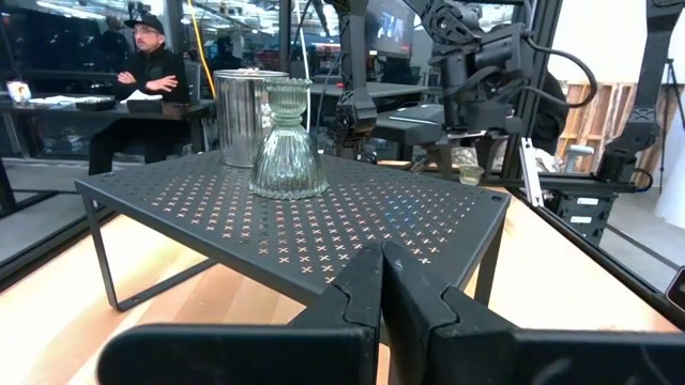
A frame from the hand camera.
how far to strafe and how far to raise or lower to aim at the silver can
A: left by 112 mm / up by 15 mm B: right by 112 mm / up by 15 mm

A

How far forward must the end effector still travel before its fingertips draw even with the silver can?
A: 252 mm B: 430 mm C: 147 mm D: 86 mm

A

